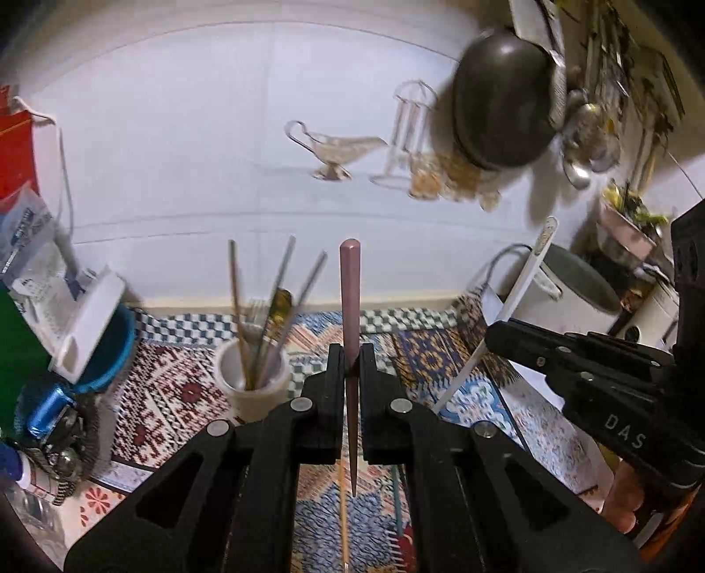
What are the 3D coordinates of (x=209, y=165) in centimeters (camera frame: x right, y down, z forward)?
(-18.5, -15.2, 28.9)

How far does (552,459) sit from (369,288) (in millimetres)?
465

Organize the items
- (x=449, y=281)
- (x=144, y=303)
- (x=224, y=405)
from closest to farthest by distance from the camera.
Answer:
(x=224, y=405)
(x=144, y=303)
(x=449, y=281)

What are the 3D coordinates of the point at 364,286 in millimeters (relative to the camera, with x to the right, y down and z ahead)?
(21, 4, 483)

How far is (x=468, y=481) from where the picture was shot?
0.056 metres

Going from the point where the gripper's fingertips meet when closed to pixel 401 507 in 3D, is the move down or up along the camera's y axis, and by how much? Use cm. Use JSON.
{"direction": "down", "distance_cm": 24.2}

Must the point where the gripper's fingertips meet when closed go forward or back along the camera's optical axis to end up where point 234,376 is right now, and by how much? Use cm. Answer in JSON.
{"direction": "forward", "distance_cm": 17.3}

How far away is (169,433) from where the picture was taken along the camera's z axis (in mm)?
262

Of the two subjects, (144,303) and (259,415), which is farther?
(144,303)

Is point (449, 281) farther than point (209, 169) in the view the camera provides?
Yes

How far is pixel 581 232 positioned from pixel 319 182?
0.717m

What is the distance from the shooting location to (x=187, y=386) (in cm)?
32.8

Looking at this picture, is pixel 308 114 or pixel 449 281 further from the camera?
pixel 449 281

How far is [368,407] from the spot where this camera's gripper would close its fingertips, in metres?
0.051

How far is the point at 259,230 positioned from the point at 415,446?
36.3cm

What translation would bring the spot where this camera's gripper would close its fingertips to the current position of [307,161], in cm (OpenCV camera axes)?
(-5.9, -19.4, 19.1)

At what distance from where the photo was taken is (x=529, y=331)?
0.120 m

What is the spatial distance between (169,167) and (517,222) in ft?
1.996

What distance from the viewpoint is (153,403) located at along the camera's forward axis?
0.286m

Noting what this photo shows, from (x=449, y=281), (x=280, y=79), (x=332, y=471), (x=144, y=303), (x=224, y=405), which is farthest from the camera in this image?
(x=449, y=281)

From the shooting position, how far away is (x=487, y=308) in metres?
0.449

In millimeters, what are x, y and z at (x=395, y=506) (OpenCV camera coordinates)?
(53, 274, 247)

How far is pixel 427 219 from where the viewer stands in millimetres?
423

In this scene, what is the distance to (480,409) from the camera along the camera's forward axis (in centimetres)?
37.7

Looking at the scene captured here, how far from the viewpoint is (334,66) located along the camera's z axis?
248mm

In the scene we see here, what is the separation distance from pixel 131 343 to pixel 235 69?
0.400 meters

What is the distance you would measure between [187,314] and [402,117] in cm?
45.7
